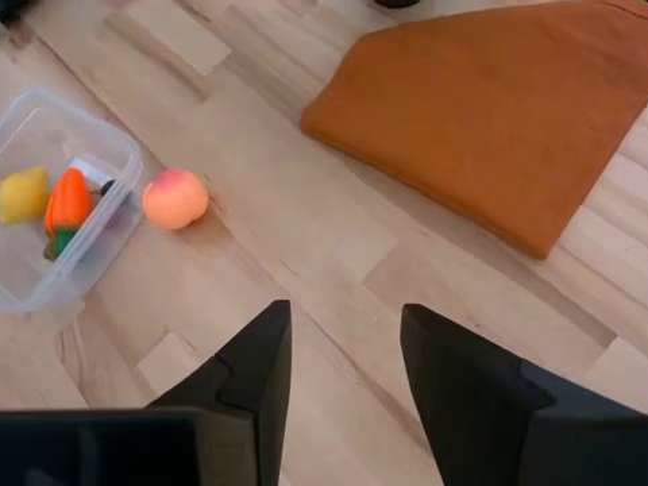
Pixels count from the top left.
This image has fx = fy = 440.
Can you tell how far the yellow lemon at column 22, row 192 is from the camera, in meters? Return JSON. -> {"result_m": 0.391}
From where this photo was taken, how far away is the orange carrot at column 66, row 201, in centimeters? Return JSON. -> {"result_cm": 37.4}
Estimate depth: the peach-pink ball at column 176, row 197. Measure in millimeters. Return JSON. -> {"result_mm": 354}
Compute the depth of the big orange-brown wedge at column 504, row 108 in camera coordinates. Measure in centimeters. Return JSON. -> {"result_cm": 37.2}
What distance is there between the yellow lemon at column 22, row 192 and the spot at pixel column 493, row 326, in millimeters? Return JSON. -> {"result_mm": 424}
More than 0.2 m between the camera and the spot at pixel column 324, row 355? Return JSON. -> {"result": true}
